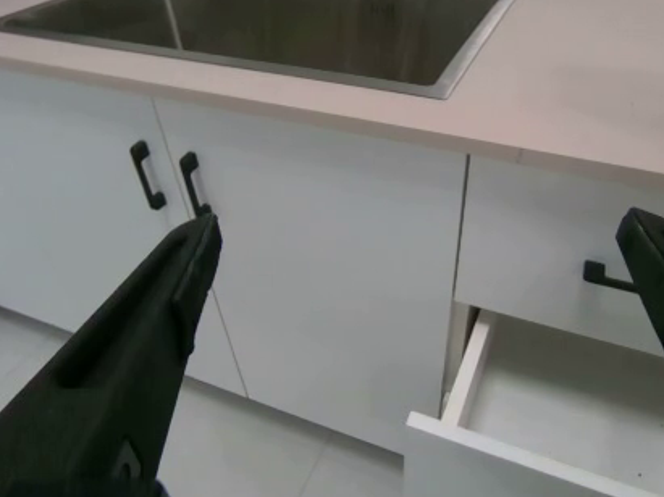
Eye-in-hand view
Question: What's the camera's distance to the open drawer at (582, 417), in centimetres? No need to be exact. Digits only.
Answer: 67

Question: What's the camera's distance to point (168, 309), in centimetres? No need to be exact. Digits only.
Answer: 10

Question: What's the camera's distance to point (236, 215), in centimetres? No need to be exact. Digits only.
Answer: 69

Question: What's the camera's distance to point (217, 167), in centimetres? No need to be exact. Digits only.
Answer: 65

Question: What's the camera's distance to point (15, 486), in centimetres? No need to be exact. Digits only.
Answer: 7

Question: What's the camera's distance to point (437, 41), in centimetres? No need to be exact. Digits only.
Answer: 83

